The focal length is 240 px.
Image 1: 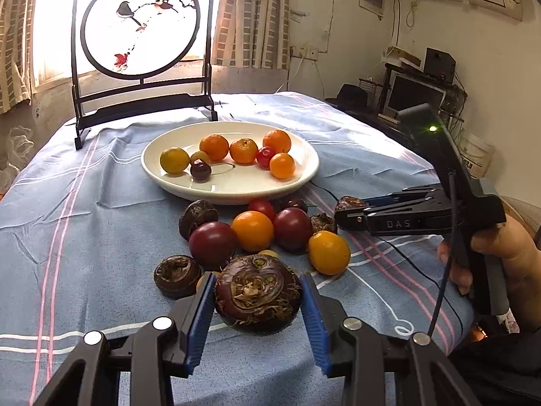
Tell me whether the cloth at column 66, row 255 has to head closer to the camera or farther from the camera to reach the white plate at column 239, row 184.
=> farther
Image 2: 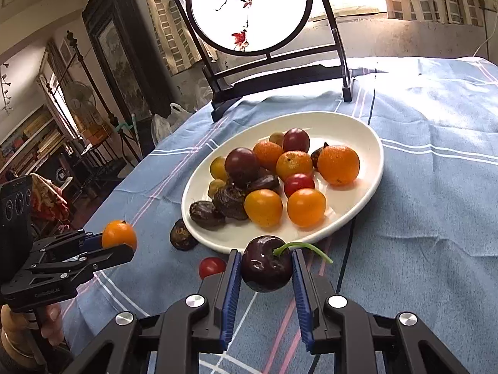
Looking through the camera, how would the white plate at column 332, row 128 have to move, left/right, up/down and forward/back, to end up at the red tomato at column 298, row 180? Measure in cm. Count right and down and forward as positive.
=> -6.1, 8.1, -7.6
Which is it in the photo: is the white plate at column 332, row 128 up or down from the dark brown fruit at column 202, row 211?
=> up
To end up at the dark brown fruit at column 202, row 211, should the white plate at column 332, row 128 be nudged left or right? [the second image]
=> left
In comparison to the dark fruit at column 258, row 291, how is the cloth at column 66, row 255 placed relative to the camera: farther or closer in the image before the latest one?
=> farther
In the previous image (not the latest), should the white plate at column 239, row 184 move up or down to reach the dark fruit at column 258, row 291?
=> down
